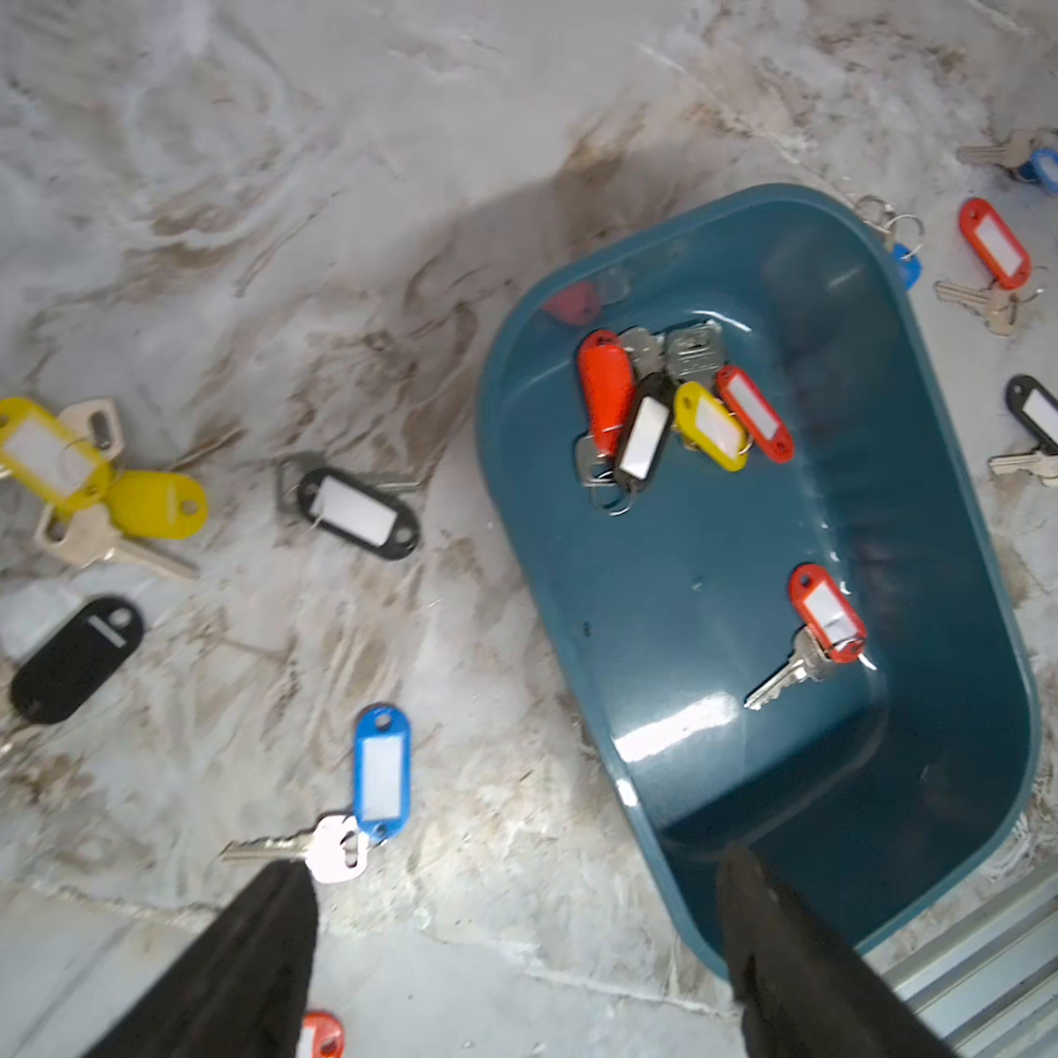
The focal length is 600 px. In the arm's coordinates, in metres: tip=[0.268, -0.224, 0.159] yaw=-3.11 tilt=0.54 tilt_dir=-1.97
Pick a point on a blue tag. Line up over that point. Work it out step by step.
Blue tag: at (384, 729)
Going straight down, the gripper lands at: (430, 691)
Offset right in the image ≈ -0.018 m
Offset up in the image ≈ -0.012 m
Image right, in the arm's axes = (cos(yaw), sin(yaw)) = (cos(-3.11), sin(-3.11)) = (-1.000, -0.032)
Image up, in the arm's axes = (-sin(yaw), cos(yaw)) = (0.032, -1.000)
Move = offset right × image right + offset up × image up = -0.018 × (-1.000, -0.032) + (-0.012) × (0.032, -1.000) = (0.018, 0.013) m
New position = tip + move = (0.268, -0.224) + (0.018, 0.013) = (0.286, -0.211) m
Distance to move = √(0.018² + 0.013²) = 0.022 m
Lined up already (within 0.02 m)? 0.022 ≥ 0.02, so no
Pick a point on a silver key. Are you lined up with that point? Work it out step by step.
Silver key: at (331, 846)
Going straight down, the gripper lands at: (430, 691)
Offset right in the image ≈ -0.038 m
Offset up in the image ≈ -0.054 m
Image right, in the arm's axes = (cos(yaw), sin(yaw)) = (cos(-3.11), sin(-3.11)) = (-1.000, -0.032)
Image up, in the arm's axes = (-sin(yaw), cos(yaw)) = (0.032, -1.000)
Move = offset right × image right + offset up × image up = -0.038 × (-1.000, -0.032) + (-0.054) × (0.032, -1.000) = (0.036, 0.055) m
New position = tip + move = (0.268, -0.224) + (0.036, 0.055) = (0.304, -0.169) m
Distance to move = √(0.036² + 0.055²) = 0.066 m
Lined up (within 0.02 m)? 0.066 ≥ 0.02, so no
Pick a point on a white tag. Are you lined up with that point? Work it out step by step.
White tag: at (743, 394)
Going straight down, the gripper lands at: (430, 691)
Offset right in the image ≈ 0.133 m
Offset up in the image ≈ 0.116 m
Image right, in the arm's axes = (cos(yaw), sin(yaw)) = (cos(-3.11), sin(-3.11)) = (-1.000, -0.032)
Image up, in the arm's axes = (-sin(yaw), cos(yaw)) = (0.032, -1.000)
Move = offset right × image right + offset up × image up = 0.133 × (-1.000, -0.032) + 0.116 × (0.032, -1.000) = (-0.129, -0.120) m
New position = tip + move = (0.268, -0.224) + (-0.129, -0.120) = (0.139, -0.344) m
Distance to move = √((-0.129)² + (-0.120)²) = 0.176 m
Lined up (within 0.02 m)? 0.176 ≥ 0.02, so no
